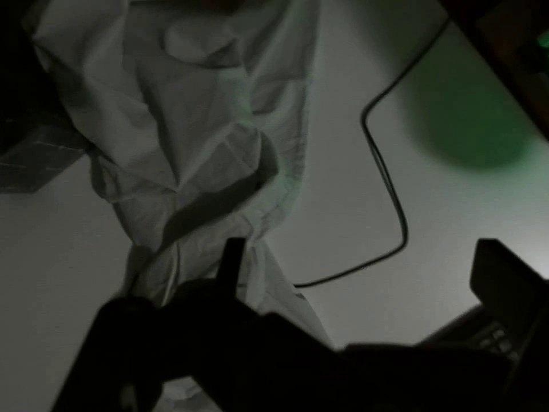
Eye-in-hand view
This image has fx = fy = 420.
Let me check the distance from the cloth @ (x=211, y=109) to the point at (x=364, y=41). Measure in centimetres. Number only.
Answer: 20.6
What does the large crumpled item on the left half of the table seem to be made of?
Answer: Thin woven fabric
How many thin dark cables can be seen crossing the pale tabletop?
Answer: One
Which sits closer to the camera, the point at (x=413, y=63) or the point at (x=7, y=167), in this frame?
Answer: point at (x=7, y=167)
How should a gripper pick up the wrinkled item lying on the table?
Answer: Pinch a raised fold and lift gently
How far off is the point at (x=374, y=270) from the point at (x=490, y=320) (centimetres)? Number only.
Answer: 15.7
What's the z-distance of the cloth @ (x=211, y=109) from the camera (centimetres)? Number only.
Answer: 47.1
